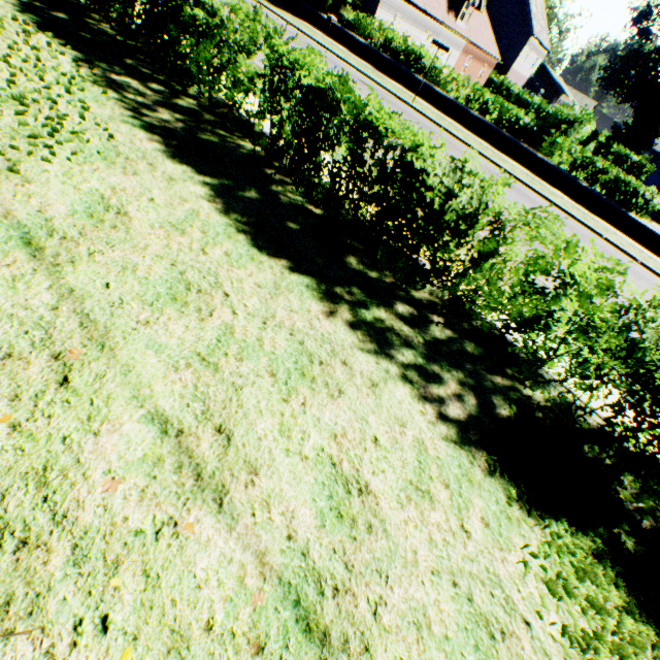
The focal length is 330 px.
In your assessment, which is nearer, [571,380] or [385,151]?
[385,151]

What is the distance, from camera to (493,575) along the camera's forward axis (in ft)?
9.14

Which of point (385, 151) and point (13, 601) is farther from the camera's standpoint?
point (385, 151)

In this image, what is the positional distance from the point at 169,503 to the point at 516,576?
2.93 metres

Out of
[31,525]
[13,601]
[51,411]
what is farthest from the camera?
[51,411]

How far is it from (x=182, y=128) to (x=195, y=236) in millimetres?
3054

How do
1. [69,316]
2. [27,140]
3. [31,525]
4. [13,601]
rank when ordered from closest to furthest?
[13,601], [31,525], [69,316], [27,140]

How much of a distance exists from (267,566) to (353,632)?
2.31 ft

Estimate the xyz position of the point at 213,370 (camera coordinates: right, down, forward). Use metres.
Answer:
(-1.06, 0.37, 3.03)

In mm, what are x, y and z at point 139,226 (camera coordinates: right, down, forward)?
(-2222, -1210, 3854)

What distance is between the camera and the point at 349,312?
4281mm

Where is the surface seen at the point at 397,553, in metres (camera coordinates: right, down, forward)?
(0.53, 1.77, 2.61)

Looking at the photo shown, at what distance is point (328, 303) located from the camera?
4246 millimetres

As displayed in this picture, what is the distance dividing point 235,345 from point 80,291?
4.81ft

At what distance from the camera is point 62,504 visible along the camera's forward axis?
205 cm

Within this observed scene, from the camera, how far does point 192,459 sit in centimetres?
249

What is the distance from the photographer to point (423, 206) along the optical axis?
4.41 m

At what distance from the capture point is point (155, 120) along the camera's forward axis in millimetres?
5613

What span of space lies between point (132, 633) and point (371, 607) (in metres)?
1.49

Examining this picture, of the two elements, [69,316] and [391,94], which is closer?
[69,316]

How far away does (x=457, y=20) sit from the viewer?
28.6 metres

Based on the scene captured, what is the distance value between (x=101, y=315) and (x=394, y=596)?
10.9 feet

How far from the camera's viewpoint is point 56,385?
2.46 m
